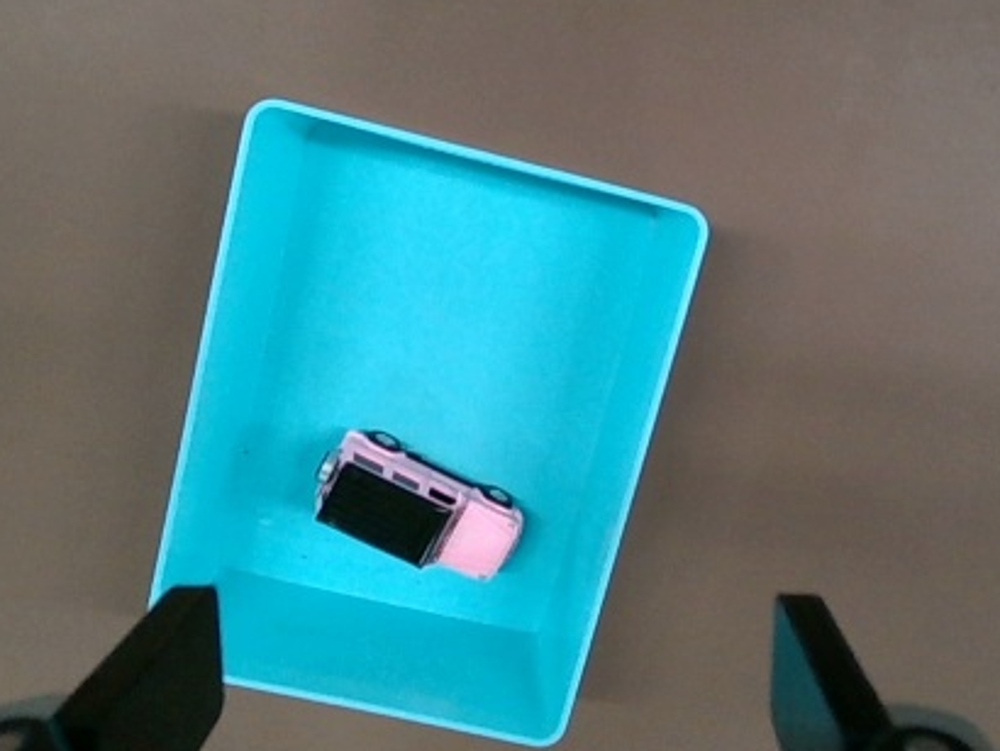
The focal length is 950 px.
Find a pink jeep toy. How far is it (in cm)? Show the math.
Pixel: (384, 496)
Endpoints: (322, 462), (508, 553)
Size in pixels = sqrt((508 - 322)^2 + (553 - 462)^2) = 207 px
Real size ≈ 12.7 cm
Distance from the camera = focal length * real size / size in pixels = 950 * 12.7 / 207 = 58.3 cm
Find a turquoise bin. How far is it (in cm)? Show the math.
Pixel: (459, 301)
Endpoints: (344, 706), (483, 153)
Size in pixels = sqrt((483 - 344)^2 + (706 - 153)^2) = 570 px
Real size ≈ 32.7 cm
Distance from the camera = focal length * real size / size in pixels = 950 * 32.7 / 570 = 54.5 cm
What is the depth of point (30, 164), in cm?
56.4
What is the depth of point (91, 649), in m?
0.618
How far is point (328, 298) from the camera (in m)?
0.583
